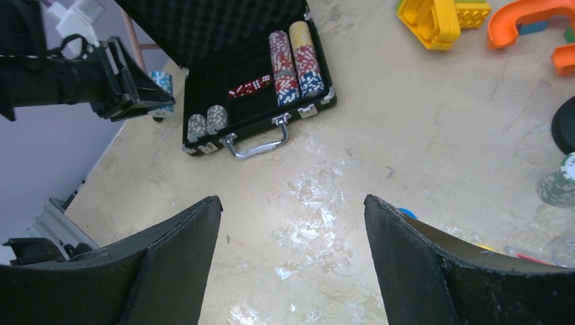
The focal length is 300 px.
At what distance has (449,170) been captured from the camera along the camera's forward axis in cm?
39.0

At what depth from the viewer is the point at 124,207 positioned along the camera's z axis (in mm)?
594

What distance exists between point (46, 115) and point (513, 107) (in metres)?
0.868

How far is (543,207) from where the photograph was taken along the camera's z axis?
33.5 centimetres

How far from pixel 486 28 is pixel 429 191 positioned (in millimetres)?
284

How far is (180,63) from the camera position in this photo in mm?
623

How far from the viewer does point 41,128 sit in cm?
63.4

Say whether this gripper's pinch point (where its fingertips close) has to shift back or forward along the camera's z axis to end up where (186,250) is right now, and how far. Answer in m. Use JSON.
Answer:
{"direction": "back", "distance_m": 0.045}

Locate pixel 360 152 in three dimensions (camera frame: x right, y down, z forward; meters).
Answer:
(0.103, -0.022, 0.450)

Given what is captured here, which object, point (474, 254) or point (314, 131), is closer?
point (474, 254)

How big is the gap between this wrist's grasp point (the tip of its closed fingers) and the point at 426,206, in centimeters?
29.5

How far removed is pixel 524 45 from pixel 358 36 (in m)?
0.256

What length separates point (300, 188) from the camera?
0.463 m

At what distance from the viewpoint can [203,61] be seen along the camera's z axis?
622 mm

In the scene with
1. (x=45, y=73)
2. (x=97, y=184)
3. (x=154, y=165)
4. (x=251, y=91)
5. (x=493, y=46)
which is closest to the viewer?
(x=45, y=73)

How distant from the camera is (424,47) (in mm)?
484

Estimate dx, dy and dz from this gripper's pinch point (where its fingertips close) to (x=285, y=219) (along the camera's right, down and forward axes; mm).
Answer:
(-10, 54, 303)

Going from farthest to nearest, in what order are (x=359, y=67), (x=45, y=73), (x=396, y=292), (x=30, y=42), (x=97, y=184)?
1. (x=97, y=184)
2. (x=359, y=67)
3. (x=45, y=73)
4. (x=30, y=42)
5. (x=396, y=292)

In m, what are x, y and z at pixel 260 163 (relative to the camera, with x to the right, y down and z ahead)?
(-0.057, -0.005, 0.511)

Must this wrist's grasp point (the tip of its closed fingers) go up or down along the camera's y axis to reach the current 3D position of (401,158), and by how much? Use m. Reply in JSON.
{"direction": "up", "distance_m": 0.038}

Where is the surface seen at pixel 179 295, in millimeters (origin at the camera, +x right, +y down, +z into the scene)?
(-37, 42, 96)

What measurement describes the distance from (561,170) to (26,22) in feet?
1.881

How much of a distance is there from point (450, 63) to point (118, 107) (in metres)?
0.497

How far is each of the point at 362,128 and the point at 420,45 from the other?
0.177 metres

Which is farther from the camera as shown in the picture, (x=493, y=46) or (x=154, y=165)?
(x=154, y=165)

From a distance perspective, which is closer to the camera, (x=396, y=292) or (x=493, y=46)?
(x=396, y=292)

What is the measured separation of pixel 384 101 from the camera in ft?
1.539
